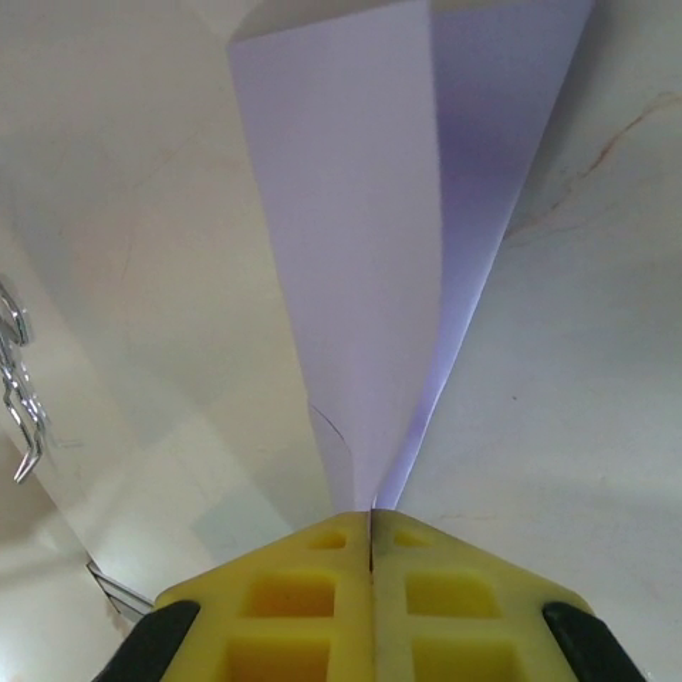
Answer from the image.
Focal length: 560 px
Estimate depth: the paper at <397, 117>. (Unit: inches) 4 inches
does the gripper's pointing line pass within 1 inch of the paper at <397, 117>
Yes or no? No
